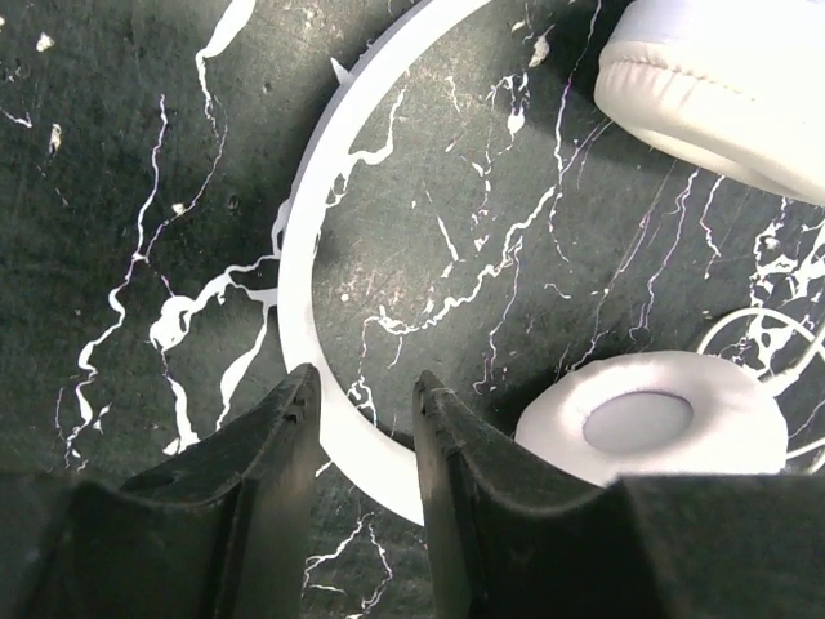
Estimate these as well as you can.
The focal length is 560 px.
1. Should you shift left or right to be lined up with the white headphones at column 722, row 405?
right
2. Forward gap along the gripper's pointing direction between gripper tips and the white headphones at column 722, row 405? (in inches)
0.6 in
